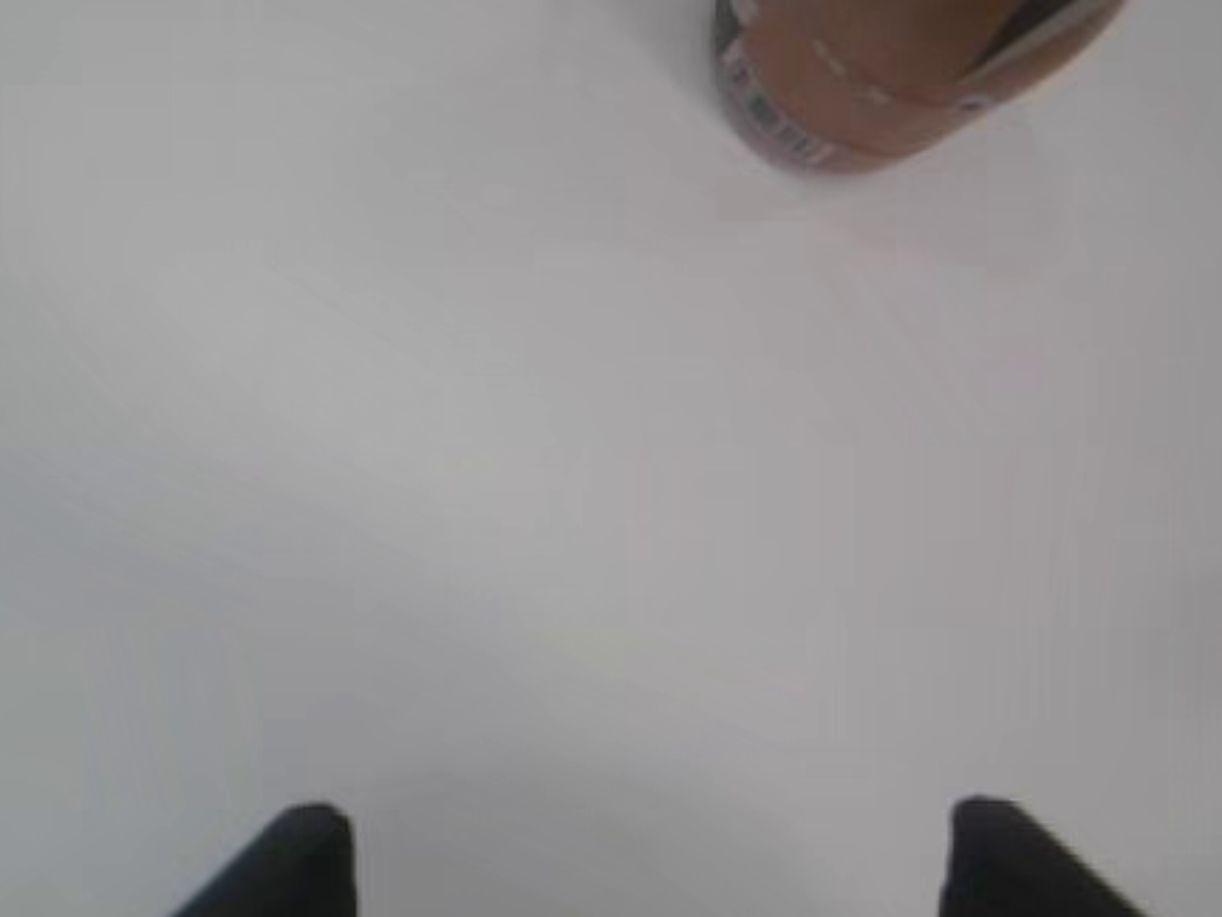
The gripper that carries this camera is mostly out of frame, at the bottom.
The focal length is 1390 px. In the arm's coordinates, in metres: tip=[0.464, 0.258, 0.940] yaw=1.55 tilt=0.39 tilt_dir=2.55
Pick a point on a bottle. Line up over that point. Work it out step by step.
Bottle: at (872, 24)
Where the gripper would land: (458, 651)
Offset right in the picture ≈ 0.062 m
Offset up in the picture ≈ 0.112 m
Picture right, in the arm's axes = (cos(yaw), sin(yaw)) = (cos(1.55), sin(1.55)) = (0.021, 1.000)
Picture up, in the arm's axes = (-sin(yaw), cos(yaw)) = (-1.000, 0.021)
Move = offset right × picture right + offset up × picture up = 0.062 × (0.021, 1.000) + 0.112 × (-1.000, 0.021) = (-0.111, 0.064) m
Goal = tip + move = (0.464, 0.258) + (-0.111, 0.064) = (0.353, 0.322) m
Length of the move = √((-0.111)² + 0.064²) = 0.128 m
Lined up before moving (within 0.02 m)? 0.128 ≥ 0.02, so no
